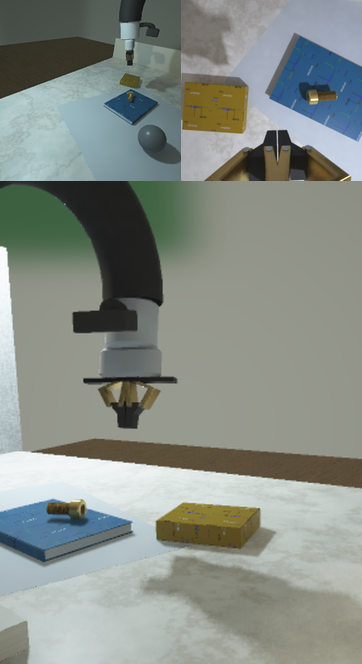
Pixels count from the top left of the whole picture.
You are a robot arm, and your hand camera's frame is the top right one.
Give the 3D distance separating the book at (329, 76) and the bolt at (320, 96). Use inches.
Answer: The segment joining the book at (329, 76) and the bolt at (320, 96) has a length of 1.7 in.
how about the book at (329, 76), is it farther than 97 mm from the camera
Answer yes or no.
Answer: yes
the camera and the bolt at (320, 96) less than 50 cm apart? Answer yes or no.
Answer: yes
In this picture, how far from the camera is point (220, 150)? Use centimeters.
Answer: The estimated depth of point (220, 150) from the camera is 24.2 cm.
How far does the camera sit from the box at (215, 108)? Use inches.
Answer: In camera coordinates, the box at (215, 108) has a depth of 8.5 in.
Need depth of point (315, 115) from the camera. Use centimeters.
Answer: The z-distance from the camera to point (315, 115) is 22.1 cm.
